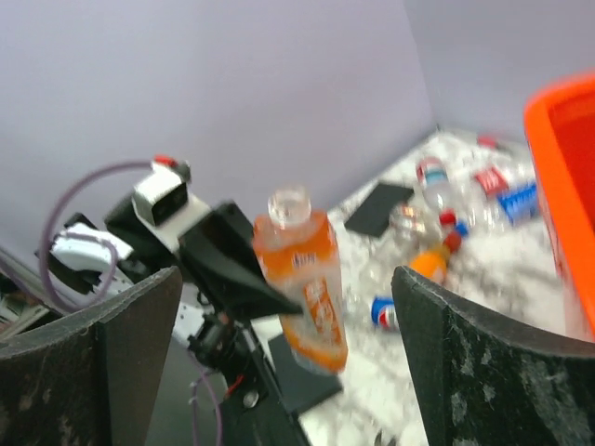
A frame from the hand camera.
**Does the orange bottle located at [294, 243] lie closer than 20 centimeters to the tips of the claw? Return JSON.**
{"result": true}

**The orange bin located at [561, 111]: how far in front of the fingers, along the direction the hand points? Measure in cm. Return JSON.**
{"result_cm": 20.4}

**Please report the left/right offset of the orange bin from the gripper. Measure in cm. Return JSON. Positive means right.**
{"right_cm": 24.1}

